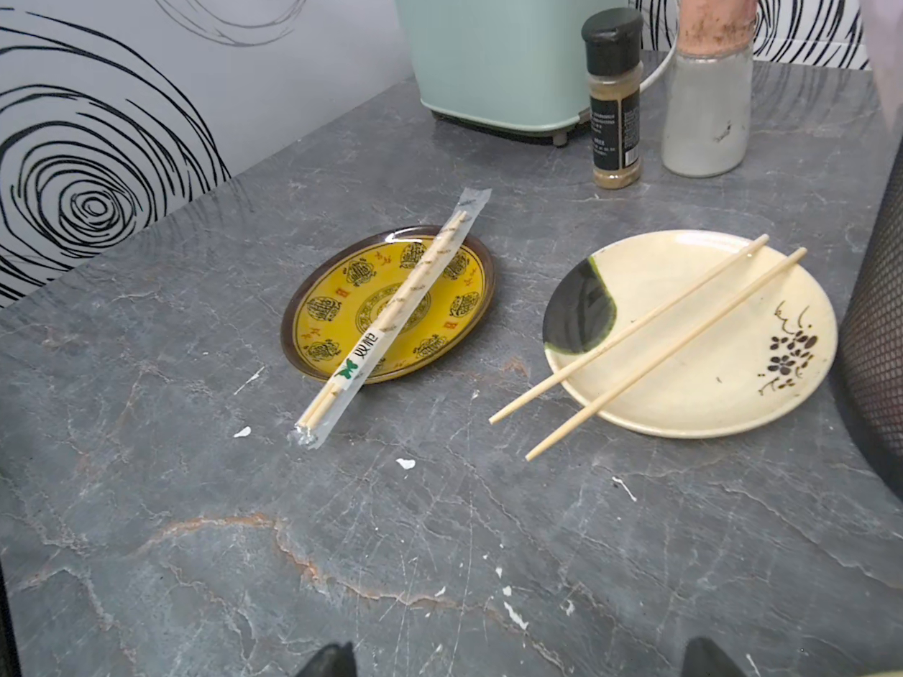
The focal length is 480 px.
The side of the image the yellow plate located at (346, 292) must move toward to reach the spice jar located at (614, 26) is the right.
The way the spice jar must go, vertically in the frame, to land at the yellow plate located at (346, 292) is down.
